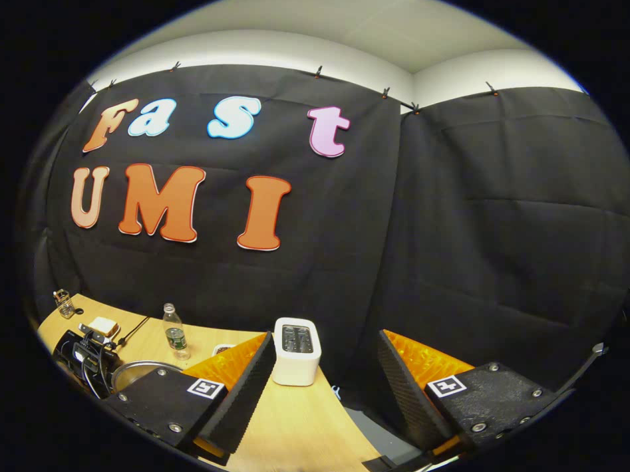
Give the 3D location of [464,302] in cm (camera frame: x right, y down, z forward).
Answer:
(50.6, 25.6, 56.1)

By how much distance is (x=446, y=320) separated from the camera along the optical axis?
601 mm

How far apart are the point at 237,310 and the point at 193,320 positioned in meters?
0.208

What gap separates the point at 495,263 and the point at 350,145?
78.4 cm

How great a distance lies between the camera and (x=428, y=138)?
2.765 ft

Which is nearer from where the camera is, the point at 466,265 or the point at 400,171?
the point at 466,265

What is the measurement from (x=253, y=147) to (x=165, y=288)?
72.0 cm

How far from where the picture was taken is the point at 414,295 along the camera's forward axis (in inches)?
30.03

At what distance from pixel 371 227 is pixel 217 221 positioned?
0.625m

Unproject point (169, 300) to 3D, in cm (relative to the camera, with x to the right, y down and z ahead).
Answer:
(-60.2, 29.4, 68.8)

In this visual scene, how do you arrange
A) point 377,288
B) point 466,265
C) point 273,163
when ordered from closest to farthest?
point 466,265 → point 273,163 → point 377,288

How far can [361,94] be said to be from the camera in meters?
0.880

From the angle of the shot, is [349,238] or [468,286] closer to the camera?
[468,286]

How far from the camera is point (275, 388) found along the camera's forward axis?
0.432 meters

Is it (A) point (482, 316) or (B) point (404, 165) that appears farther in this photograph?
(B) point (404, 165)

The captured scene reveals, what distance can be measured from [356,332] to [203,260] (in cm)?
77.3

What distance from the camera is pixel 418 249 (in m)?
0.807

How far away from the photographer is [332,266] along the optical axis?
0.863 meters

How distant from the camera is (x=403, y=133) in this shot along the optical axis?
1.002 m

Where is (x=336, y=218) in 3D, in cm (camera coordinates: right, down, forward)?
(8.5, -8.1, 85.5)

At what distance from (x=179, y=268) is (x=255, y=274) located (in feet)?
1.014

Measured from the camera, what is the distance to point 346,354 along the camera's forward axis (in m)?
0.928

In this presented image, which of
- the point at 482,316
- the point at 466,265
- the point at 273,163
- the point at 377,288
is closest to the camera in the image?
the point at 482,316
